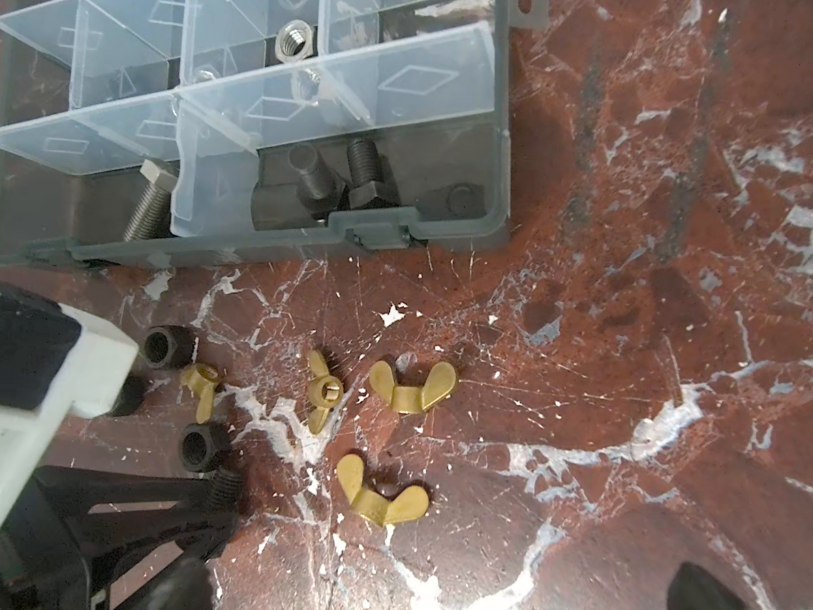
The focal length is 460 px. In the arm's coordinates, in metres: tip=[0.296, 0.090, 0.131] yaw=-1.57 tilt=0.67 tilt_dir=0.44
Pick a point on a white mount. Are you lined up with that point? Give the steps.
White mount: pixel (0, 467)
Spot straight below the gripper: (516, 475)
Error right in the image ≈ -0.134 m
Error up in the image ≈ 0.017 m
Image right, in the arm's axes = (cos(yaw), sin(yaw)) = (cos(-1.57), sin(-1.57)) = (0.001, -1.000)
Image up, in the arm's axes = (-sin(yaw), cos(yaw)) = (1.000, 0.001)
Move = error right × image right + error up × image up = -0.134 × (0.001, -1.000) + 0.017 × (1.000, 0.001) = (0.017, 0.134) m
Target = tip + move = (0.296, 0.090) + (0.017, 0.134) = (0.313, 0.224) m
Distance to move = √(0.017² + 0.134²) = 0.135 m
Lined up (within 0.02 m)? 0.135 ≥ 0.02, so no
